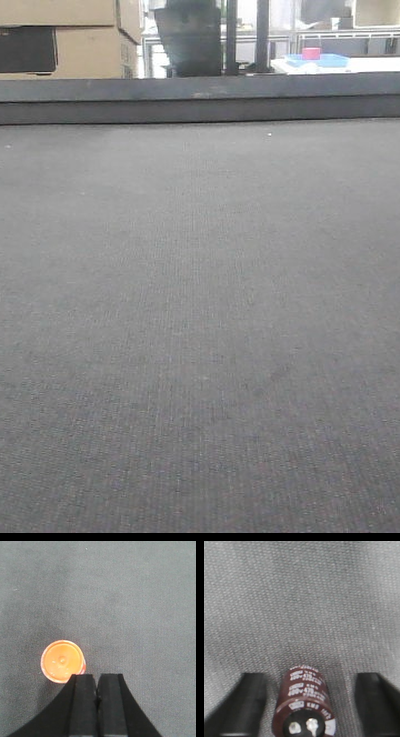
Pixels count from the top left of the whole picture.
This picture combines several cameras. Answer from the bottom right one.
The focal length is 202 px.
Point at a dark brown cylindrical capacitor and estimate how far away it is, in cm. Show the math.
Location: (303, 700)
Edge pixels: (277, 701), (329, 701)
Size in the image = 329 − 277 = 52 px
True size ≈ 2.5 cm
Depth = focal length × true size ÷ size in the image = 202 × 2.5 ÷ 52 = 9.7 cm
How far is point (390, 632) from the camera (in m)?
0.132
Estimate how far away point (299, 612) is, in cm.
12.8
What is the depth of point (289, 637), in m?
0.131
